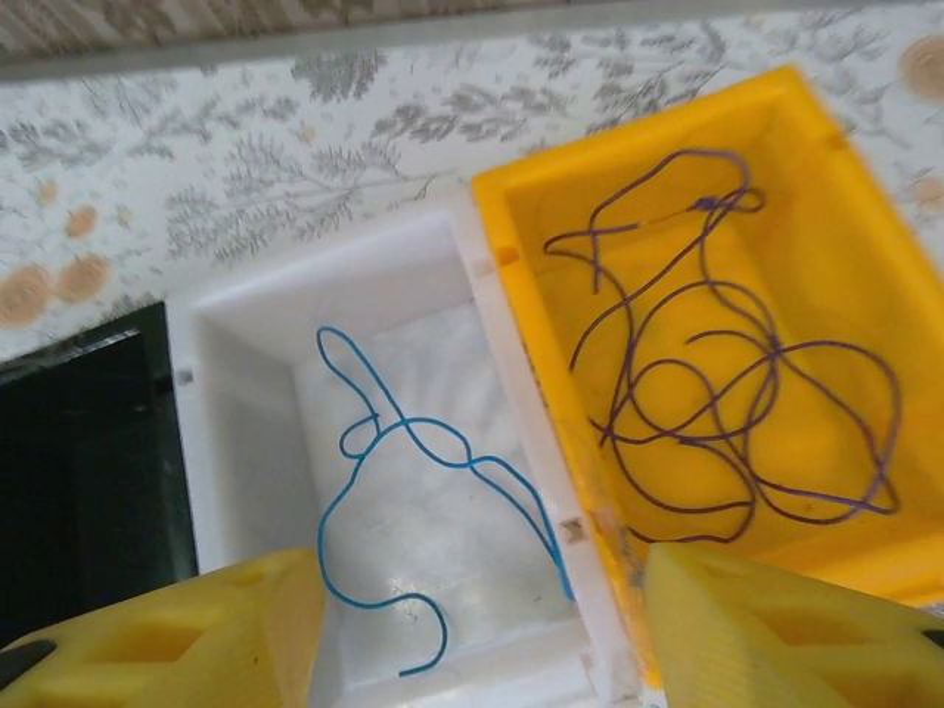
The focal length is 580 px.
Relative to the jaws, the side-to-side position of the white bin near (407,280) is 28mm to the left.
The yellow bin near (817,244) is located 180mm from the end effector's fingertips.
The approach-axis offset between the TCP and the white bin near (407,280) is 155mm.
